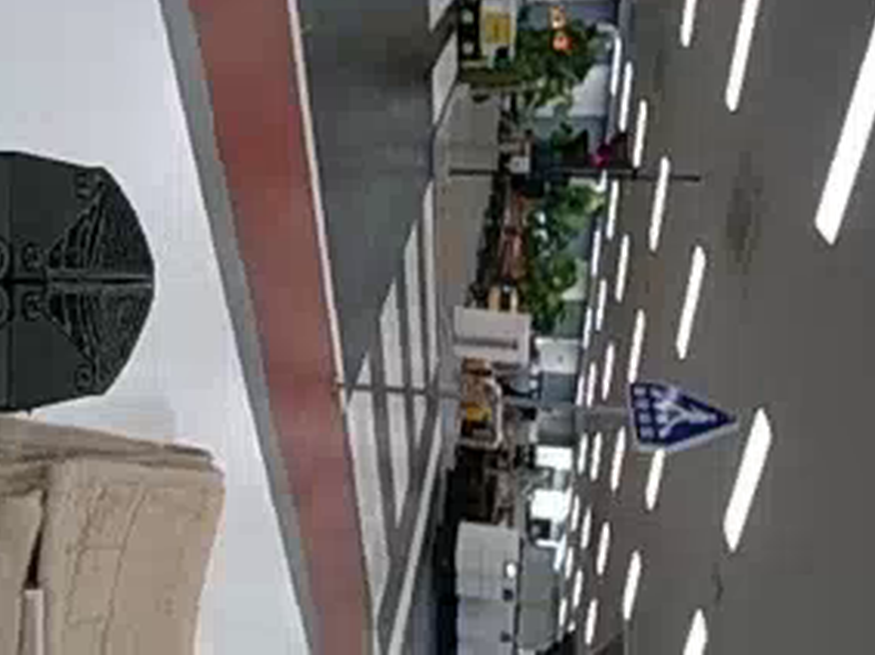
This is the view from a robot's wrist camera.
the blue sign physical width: 0.46 metres
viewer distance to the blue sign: 3.23 metres
